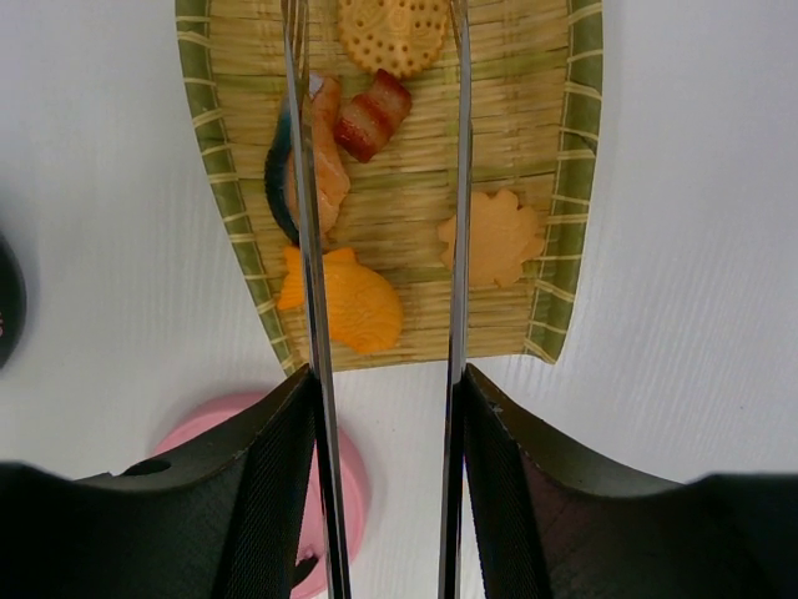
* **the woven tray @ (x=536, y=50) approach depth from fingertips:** 13.2 cm
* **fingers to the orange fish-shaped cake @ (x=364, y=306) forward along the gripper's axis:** 5.4 cm
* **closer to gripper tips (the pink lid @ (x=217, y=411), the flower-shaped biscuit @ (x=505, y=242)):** The flower-shaped biscuit
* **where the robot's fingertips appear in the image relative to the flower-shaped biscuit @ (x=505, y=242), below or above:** Below
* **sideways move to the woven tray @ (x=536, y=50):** Right by 6.2 cm
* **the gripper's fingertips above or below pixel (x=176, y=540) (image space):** Above
